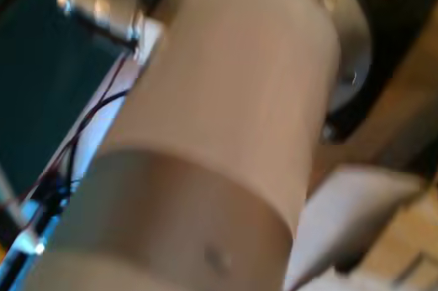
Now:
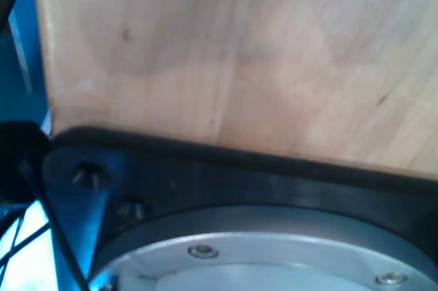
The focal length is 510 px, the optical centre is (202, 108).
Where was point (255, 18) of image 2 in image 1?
out of view
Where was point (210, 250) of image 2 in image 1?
out of view
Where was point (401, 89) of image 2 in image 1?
out of view
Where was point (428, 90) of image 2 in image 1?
out of view
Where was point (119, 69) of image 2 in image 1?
out of view
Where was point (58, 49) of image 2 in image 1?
out of view
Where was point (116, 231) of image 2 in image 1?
out of view
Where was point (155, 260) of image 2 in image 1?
out of view
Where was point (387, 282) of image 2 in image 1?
[330, 2]
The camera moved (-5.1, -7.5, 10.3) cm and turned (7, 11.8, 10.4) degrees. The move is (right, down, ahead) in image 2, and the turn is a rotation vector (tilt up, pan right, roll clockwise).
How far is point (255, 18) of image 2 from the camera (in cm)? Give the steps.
Same point in image 1: out of view, so can't triangulate
Depth by eye ≈ 10.2 cm
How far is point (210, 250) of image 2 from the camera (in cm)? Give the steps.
Same point in image 1: out of view, so can't triangulate
Depth by eye ≈ 14.1 cm
